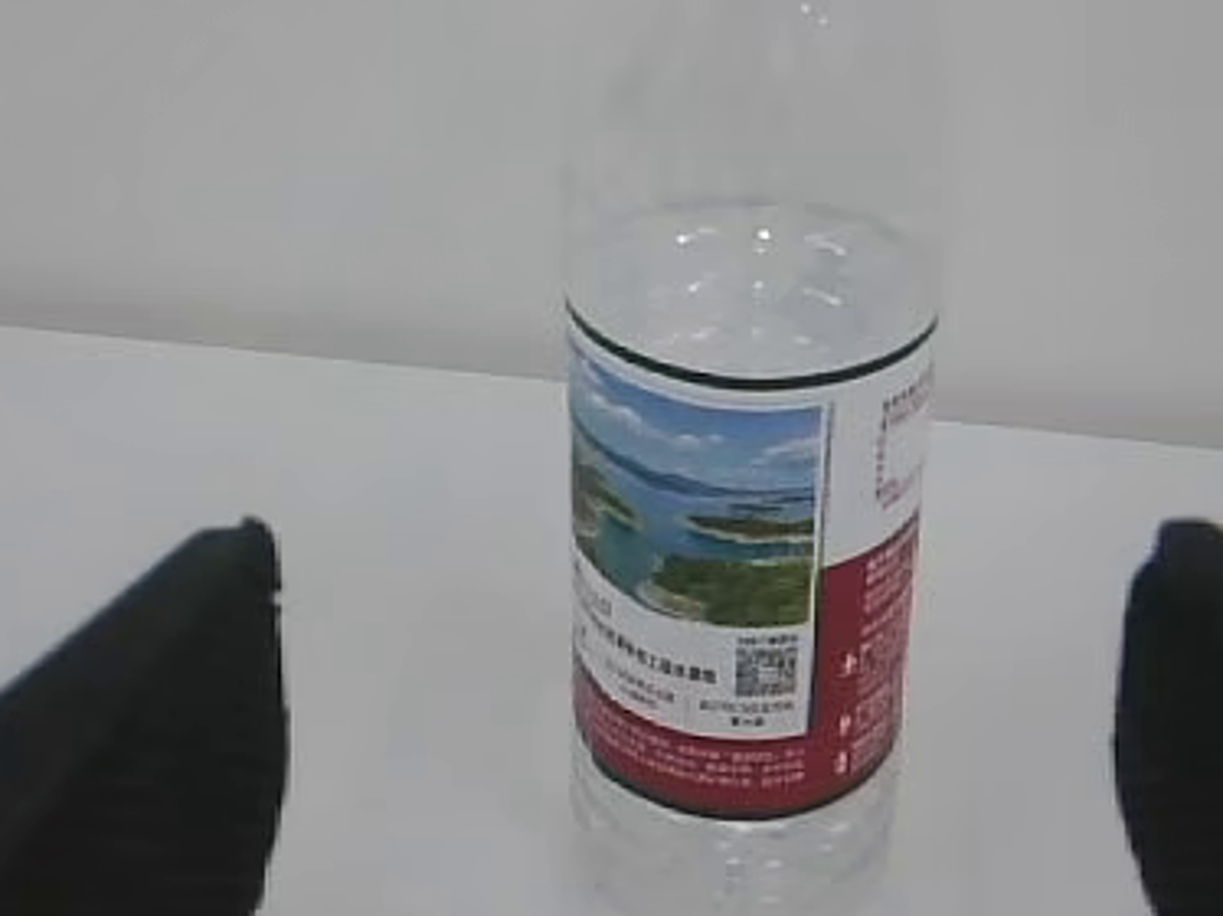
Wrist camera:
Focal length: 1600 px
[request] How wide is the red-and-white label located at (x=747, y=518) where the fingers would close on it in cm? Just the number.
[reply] 5.8
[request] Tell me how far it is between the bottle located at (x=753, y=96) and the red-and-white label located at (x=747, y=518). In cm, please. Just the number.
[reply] 6.7
